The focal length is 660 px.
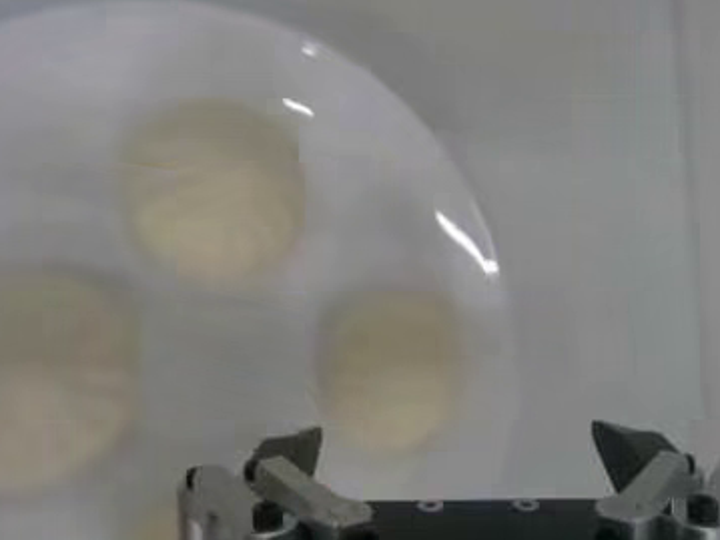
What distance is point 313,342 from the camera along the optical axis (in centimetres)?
33.0

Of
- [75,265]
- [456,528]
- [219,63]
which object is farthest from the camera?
[219,63]

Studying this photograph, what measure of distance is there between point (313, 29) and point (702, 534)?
31.2 cm

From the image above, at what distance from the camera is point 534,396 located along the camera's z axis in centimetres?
40.2

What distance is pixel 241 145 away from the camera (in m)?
0.322

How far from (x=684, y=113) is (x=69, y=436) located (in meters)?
0.502

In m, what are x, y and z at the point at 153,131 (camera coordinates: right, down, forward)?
(-0.089, -0.060, 0.302)

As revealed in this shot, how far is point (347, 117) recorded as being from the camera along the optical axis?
1.125 ft

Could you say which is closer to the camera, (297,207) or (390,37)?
(297,207)

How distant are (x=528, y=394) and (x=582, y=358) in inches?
2.20

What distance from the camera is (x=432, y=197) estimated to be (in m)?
0.361

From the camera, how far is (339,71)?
0.339 meters

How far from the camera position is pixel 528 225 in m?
0.422

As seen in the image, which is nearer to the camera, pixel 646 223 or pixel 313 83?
pixel 313 83

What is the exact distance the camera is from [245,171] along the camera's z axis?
1.059 feet

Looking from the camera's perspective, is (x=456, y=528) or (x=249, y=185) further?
(x=249, y=185)

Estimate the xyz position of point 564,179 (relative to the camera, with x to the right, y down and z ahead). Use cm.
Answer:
(14.1, -6.2, 44.5)

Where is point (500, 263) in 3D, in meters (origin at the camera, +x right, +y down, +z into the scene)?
(0.088, -0.004, 0.406)

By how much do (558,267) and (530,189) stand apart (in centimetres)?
5.5

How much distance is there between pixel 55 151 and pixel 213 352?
0.105 metres

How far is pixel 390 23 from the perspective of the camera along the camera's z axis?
39.0cm

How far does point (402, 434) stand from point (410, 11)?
24.8 cm

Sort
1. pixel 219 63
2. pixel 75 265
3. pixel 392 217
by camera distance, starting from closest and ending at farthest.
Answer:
pixel 75 265
pixel 219 63
pixel 392 217
